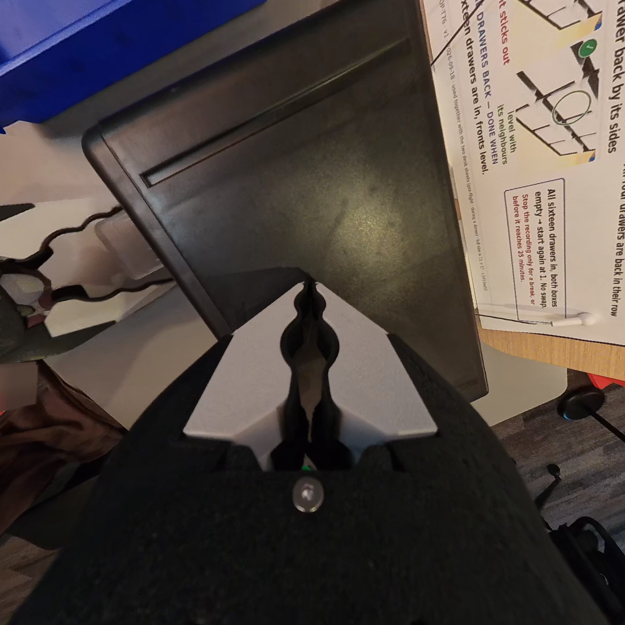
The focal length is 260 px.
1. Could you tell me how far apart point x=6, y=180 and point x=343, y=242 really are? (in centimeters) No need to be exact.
39 centimeters.
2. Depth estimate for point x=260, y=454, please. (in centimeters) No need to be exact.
7 centimeters.
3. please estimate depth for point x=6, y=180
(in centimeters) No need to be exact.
28 centimeters.
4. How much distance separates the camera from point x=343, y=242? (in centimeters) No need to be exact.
15 centimeters.
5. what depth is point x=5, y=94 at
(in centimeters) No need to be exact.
20 centimeters.
